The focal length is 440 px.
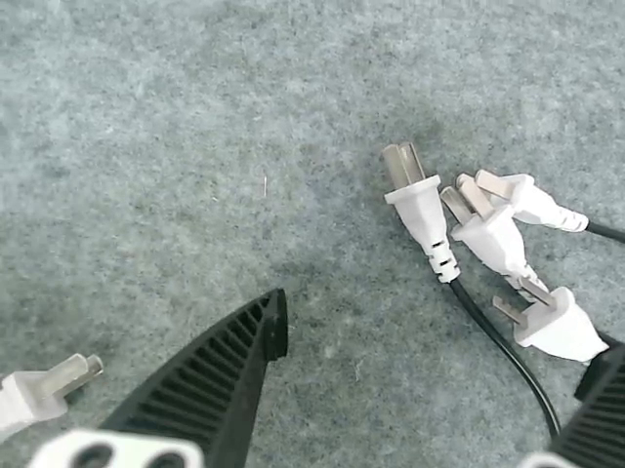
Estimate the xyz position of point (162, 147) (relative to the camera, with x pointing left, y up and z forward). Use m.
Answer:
(0.060, 0.033, 0.166)

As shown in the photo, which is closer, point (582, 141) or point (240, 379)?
point (240, 379)

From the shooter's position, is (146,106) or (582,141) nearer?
(146,106)

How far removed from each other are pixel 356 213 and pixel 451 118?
0.06 m

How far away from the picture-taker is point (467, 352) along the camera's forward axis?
0.539 ft

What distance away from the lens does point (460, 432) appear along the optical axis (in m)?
0.16

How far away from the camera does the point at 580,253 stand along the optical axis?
0.600 ft

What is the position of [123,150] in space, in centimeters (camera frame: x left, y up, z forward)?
(7.4, 3.1, 16.3)

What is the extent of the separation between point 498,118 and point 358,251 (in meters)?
0.09

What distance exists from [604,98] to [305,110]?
139 millimetres

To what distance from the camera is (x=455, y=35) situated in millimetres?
199

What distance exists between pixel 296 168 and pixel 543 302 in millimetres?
104

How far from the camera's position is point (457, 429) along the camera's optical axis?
6.17 inches

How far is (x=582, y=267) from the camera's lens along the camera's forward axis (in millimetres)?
181

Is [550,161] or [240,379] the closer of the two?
[240,379]

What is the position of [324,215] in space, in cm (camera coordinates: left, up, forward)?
(-0.1, 0.7, 16.9)

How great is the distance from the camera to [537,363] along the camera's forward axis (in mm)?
168

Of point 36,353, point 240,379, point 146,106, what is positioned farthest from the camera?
point 146,106

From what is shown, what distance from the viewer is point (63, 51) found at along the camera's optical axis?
17.0cm

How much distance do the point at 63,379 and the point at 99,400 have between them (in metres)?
0.02

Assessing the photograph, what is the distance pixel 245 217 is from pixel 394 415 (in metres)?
0.09

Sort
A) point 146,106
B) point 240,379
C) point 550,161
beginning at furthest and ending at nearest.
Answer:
point 550,161, point 146,106, point 240,379

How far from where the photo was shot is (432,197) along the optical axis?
163 mm
